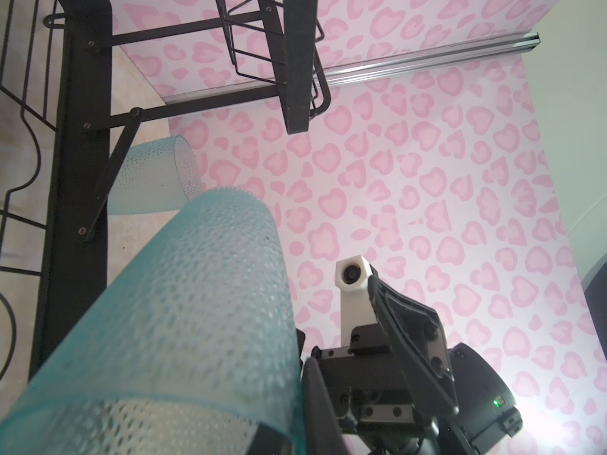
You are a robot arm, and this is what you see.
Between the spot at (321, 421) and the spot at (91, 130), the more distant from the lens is the spot at (91, 130).
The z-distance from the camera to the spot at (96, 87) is 24.0 centimeters.
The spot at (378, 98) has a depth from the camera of 66.8 centimeters.
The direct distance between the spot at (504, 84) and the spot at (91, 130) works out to 90.8 centimeters.
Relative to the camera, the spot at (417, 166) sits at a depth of 66.3 centimeters.
